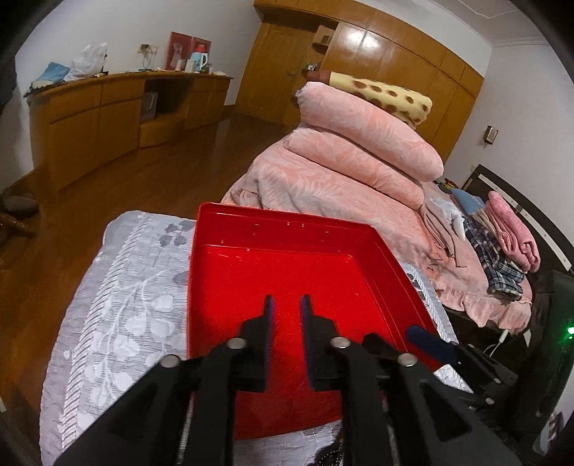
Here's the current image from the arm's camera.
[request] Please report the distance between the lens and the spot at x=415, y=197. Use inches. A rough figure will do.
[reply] ~31 in.
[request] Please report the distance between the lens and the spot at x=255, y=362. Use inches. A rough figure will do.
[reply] ~3 in.
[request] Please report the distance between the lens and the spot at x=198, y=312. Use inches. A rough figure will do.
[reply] ~8 in.
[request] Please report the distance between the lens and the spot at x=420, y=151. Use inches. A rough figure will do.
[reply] ~27 in.
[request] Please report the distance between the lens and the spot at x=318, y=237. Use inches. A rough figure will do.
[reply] ~12 in.
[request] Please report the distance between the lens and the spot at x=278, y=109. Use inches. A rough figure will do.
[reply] ~122 in.
